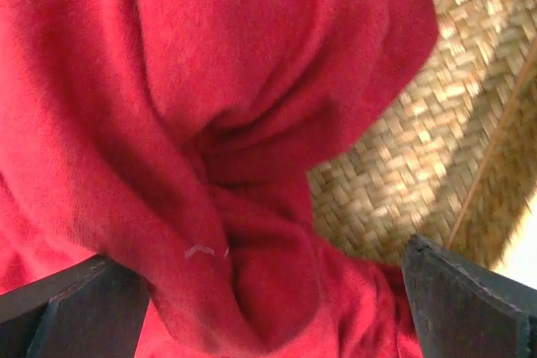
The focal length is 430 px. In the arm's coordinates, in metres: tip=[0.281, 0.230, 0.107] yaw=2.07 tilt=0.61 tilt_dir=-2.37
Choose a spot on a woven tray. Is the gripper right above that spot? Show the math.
Woven tray: at (441, 176)
Going straight down, the gripper lands at: (275, 240)
Error right in the image ≈ 0.070 m
Error up in the image ≈ 0.002 m
Image right, in the arm's axes = (cos(yaw), sin(yaw)) = (cos(2.07), sin(2.07)) = (-0.479, 0.878)
Image up, in the arm's axes = (-sin(yaw), cos(yaw)) = (-0.878, -0.479)
Move = error right × image right + error up × image up = 0.070 × (-0.479, 0.878) + 0.002 × (-0.878, -0.479) = (-0.035, 0.061) m
Goal = tip + move = (0.281, 0.230) + (-0.035, 0.061) = (0.246, 0.291) m
Distance to move = √((-0.035)² + 0.061²) = 0.070 m
Lined up (within 0.02 m)? 0.070 ≥ 0.02, so no
